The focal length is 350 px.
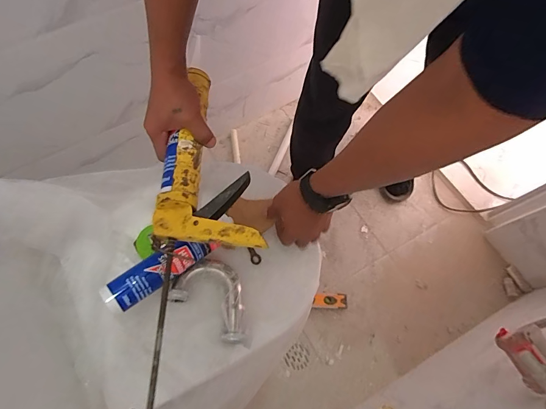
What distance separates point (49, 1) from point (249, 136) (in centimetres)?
68.5

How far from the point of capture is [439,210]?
3.599ft

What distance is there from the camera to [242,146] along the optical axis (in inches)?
43.90

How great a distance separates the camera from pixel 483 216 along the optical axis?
3.568ft

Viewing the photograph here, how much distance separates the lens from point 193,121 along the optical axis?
45.5 centimetres

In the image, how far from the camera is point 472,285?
1.030m

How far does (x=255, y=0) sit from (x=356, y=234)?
681 millimetres

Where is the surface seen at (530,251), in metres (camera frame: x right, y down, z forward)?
(0.659, 0.121, 0.984)

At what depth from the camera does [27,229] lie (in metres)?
0.478

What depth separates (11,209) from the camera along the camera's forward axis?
17.78 inches

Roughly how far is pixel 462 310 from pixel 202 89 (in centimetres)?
91.0

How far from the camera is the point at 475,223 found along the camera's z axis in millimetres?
1084

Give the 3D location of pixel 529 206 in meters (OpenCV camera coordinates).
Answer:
(0.613, 0.003, 0.915)

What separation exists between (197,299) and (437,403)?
1.670ft

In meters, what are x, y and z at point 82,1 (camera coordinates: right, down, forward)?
(-0.320, -0.341, 0.545)

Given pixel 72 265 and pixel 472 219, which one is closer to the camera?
pixel 72 265

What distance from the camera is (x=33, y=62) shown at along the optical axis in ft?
1.907

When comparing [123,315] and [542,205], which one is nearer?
[123,315]

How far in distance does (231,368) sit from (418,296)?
2.182ft

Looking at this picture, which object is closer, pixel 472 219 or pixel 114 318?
pixel 114 318

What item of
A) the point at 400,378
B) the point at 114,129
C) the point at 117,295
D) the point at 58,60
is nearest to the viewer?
the point at 117,295

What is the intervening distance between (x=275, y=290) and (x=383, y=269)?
21.33 inches

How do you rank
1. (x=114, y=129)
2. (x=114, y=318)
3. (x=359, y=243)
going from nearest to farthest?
(x=114, y=318) → (x=114, y=129) → (x=359, y=243)
